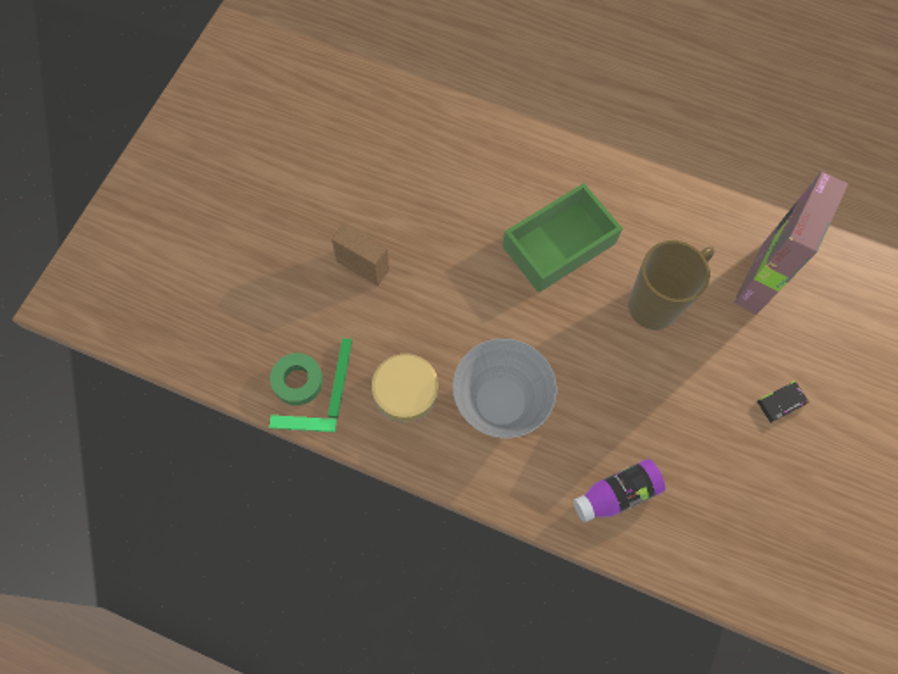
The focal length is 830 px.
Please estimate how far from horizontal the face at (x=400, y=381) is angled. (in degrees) Approximately 0°
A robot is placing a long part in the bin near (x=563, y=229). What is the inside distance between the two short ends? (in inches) Approximately 4.9 inches
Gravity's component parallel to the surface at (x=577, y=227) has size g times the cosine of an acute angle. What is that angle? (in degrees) Approximately 90°
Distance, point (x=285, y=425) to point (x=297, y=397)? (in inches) Approximately 1.5 inches
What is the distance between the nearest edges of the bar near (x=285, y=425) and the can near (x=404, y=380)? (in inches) Approximately 2.1 inches
